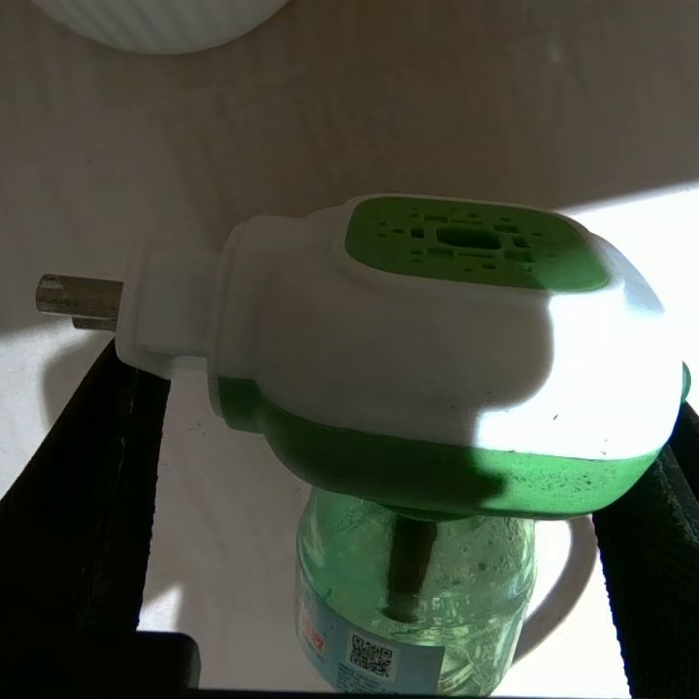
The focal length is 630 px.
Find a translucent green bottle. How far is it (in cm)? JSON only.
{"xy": [416, 585], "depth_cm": 11.2}
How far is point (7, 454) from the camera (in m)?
0.183
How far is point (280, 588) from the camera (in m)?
0.184
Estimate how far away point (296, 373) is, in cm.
8.4
